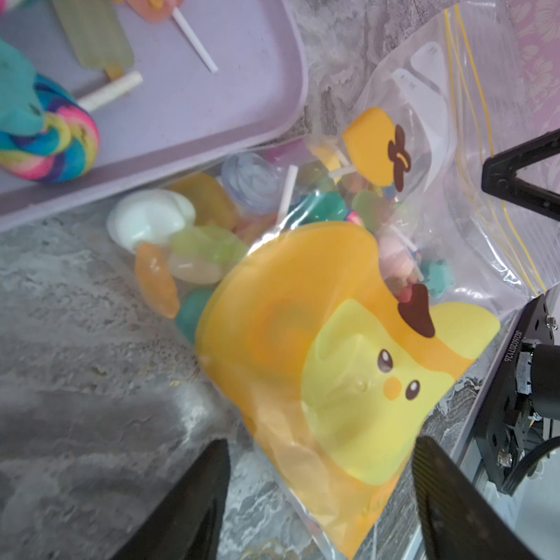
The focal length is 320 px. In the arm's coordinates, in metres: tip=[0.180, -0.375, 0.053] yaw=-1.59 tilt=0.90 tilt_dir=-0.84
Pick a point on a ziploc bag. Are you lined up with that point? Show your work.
Ziploc bag: at (341, 281)
Going straight down, the gripper lands at: (305, 443)
Gap right in the picture ≈ 0.005 m
Gap up in the picture ≈ 0.049 m
Picture right, in the arm's axes = (cos(yaw), sin(yaw)) = (cos(-1.59), sin(-1.59)) = (-0.019, -1.000)
Picture up, in the arm's axes = (-sin(yaw), cos(yaw)) = (1.000, -0.019)
Move = gap right × picture right + gap up × picture up = 0.005 × (-0.019, -1.000) + 0.049 × (1.000, -0.019) = (0.049, -0.006) m
Goal = tip + move = (0.180, -0.375) + (0.049, -0.006) = (0.229, -0.381) m
Length of the move = √(0.049² + (-0.006)²) = 0.049 m
Lined up (within 0.02 m)? 0.049 ≥ 0.02, so no
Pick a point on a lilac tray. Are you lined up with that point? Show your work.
Lilac tray: at (193, 115)
Going straight down, the gripper lands at: (305, 443)
Gap right in the picture ≈ -0.029 m
Gap up in the picture ≈ 0.105 m
Picture right, in the arm's axes = (cos(yaw), sin(yaw)) = (cos(-1.59), sin(-1.59)) = (-0.019, -1.000)
Picture up, in the arm's axes = (-sin(yaw), cos(yaw)) = (1.000, -0.019)
Move = gap right × picture right + gap up × picture up = -0.029 × (-0.019, -1.000) + 0.105 × (1.000, -0.019) = (0.106, 0.027) m
Goal = tip + move = (0.180, -0.375) + (0.106, 0.027) = (0.286, -0.348) m
Length of the move = √(0.106² + 0.027²) = 0.109 m
Lined up (within 0.02 m)? 0.109 ≥ 0.02, so no
